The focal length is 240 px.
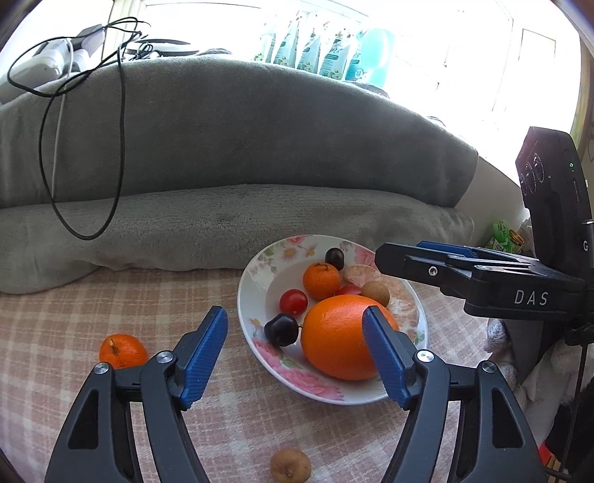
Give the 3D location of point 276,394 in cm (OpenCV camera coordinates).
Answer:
(-1.6, 11.7, 15.4)

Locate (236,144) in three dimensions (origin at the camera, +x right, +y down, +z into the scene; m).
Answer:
(-0.058, -0.092, 0.207)

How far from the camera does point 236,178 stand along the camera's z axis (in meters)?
0.230

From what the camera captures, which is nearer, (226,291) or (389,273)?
(389,273)

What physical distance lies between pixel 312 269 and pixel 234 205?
3.73 inches

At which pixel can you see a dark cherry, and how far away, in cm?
(281, 329), 15.9 cm

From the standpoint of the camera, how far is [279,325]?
160mm

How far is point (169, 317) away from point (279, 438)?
13.5 cm

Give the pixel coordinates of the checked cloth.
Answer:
[69, 300]

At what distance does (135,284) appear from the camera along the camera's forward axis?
19.3 centimetres

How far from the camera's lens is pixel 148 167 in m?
0.185

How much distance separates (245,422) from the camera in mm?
131

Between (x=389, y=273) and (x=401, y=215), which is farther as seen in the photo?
(x=401, y=215)

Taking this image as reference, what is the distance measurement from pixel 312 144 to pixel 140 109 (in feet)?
0.571

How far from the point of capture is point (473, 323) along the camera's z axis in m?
0.254

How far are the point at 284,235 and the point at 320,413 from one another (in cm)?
17.1

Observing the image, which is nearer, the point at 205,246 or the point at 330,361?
the point at 330,361

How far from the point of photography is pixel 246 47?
44.0 centimetres

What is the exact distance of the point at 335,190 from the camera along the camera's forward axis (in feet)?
0.872
